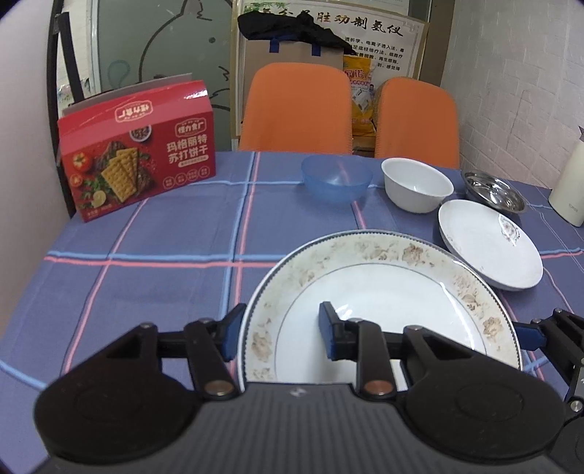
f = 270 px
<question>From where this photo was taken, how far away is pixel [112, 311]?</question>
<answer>About 20.8 centimetres</answer>
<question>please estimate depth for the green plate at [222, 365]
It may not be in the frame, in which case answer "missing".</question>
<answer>missing</answer>
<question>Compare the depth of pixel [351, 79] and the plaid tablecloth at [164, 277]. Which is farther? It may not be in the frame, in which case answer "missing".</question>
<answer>Pixel [351, 79]</answer>
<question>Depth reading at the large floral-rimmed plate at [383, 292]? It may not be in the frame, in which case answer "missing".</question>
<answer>About 16.8 centimetres</answer>
